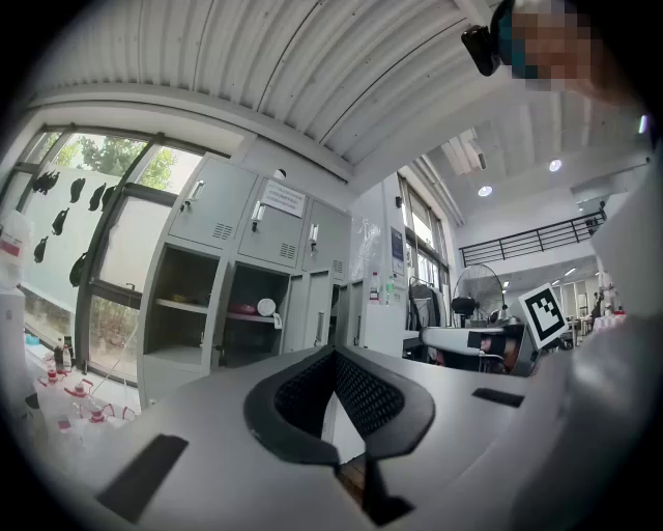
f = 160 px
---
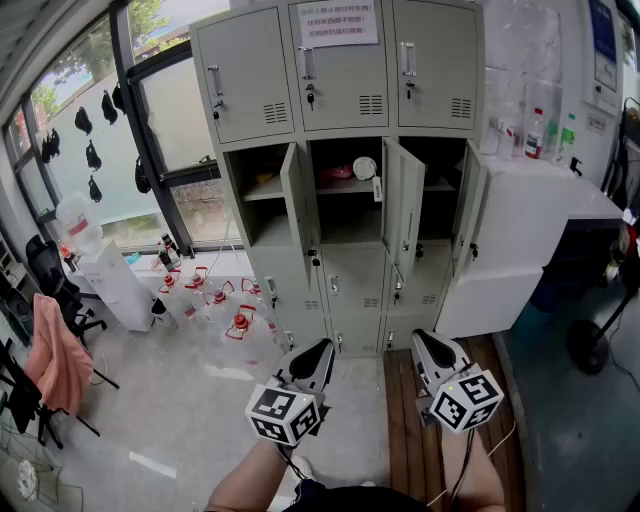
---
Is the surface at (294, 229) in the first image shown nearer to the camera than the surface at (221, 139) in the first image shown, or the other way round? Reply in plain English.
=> Of the two, the surface at (221, 139) in the first image shown and the surface at (294, 229) in the first image shown, the one nearest the camera is the surface at (294, 229) in the first image shown.
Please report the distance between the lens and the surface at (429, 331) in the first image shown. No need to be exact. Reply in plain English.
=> The distance between the camera and the surface at (429, 331) in the first image shown comes out to 15 cm.
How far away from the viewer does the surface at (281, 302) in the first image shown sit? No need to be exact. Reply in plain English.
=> The scene depth at the surface at (281, 302) in the first image shown is 78 cm.
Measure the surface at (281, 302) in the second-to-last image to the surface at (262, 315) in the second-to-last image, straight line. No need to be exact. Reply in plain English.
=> The direct distance between the surface at (281, 302) in the second-to-last image and the surface at (262, 315) in the second-to-last image works out to 12 cm.
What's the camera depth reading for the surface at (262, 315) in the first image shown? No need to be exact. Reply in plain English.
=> The scene depth at the surface at (262, 315) in the first image shown is 70 cm.
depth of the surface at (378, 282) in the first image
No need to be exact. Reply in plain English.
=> The surface at (378, 282) in the first image has a depth from the camera of 106 cm.
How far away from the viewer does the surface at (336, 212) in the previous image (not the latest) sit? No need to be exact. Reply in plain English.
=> Measured from the camera, the surface at (336, 212) in the previous image (not the latest) is 94 cm away.
